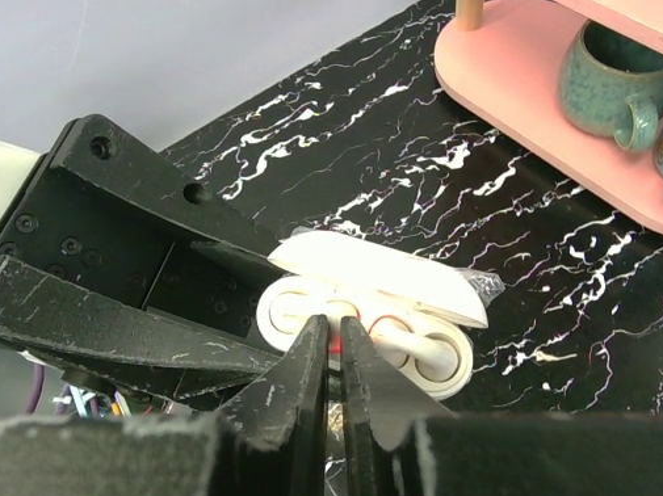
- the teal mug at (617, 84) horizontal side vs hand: Right.
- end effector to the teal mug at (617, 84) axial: 309 millimetres.
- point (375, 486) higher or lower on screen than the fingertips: Lower.
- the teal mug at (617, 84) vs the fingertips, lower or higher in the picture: Higher.
